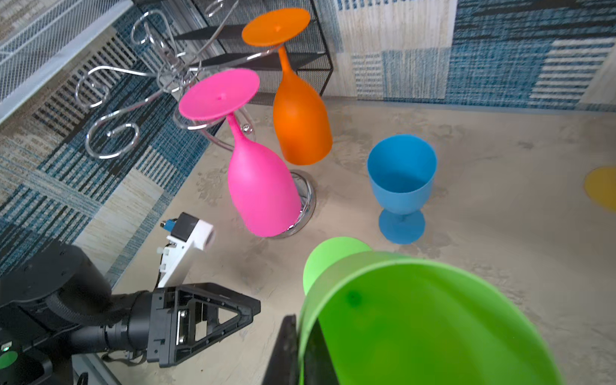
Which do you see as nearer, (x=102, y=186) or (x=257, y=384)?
(x=257, y=384)

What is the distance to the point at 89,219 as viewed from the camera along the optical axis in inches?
22.96

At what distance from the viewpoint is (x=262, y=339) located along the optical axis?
430 millimetres

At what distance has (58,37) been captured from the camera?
1.500 feet

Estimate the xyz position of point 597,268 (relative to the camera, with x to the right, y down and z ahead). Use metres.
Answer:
(0.376, 0.092, 0.343)

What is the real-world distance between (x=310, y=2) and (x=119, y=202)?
63.4 cm

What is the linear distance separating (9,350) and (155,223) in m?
0.545

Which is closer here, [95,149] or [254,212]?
[254,212]

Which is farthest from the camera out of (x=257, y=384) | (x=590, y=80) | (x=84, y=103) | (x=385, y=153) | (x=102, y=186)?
(x=102, y=186)

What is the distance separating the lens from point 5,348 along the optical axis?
0.701ft

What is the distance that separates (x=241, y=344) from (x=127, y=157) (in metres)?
0.514

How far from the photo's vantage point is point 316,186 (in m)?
0.547

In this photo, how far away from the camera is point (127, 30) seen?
57.5cm

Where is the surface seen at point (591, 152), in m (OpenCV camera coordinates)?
(0.441, -0.058, 0.410)

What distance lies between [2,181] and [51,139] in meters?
0.104

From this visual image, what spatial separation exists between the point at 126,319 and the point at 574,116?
71.2 cm

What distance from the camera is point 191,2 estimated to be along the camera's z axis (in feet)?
2.070

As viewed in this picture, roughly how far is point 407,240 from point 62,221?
0.721m

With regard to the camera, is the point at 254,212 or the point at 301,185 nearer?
the point at 254,212

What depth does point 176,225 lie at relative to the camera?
0.310 metres

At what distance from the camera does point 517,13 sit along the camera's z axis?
1.310 feet

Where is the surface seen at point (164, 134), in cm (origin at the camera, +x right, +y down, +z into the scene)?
(-40.6, -15.3, 70.0)

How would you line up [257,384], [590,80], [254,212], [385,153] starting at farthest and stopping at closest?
[590,80] → [257,384] → [385,153] → [254,212]
